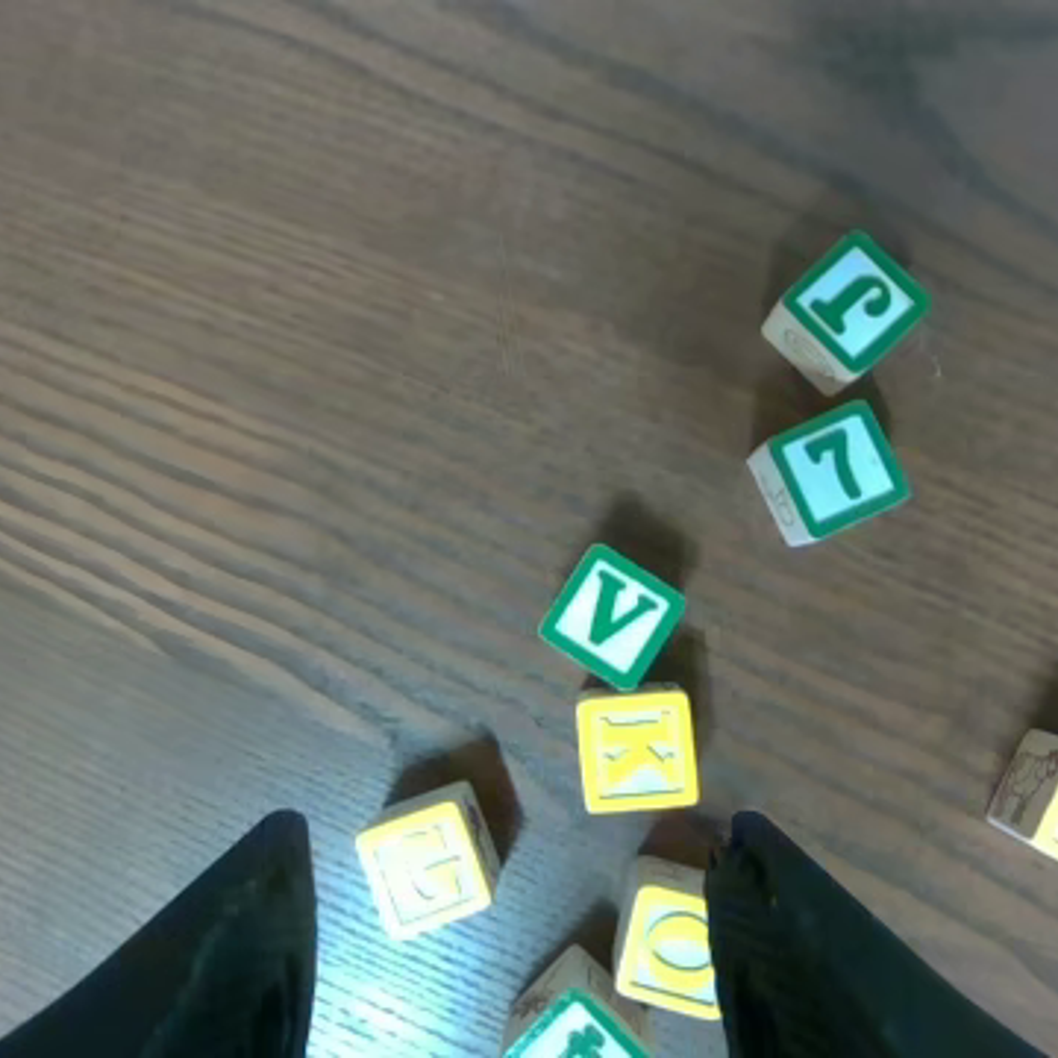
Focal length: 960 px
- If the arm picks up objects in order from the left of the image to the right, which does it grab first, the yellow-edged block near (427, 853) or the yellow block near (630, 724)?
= the yellow-edged block
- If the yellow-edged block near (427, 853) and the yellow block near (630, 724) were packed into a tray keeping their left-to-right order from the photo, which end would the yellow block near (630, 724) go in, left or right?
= right
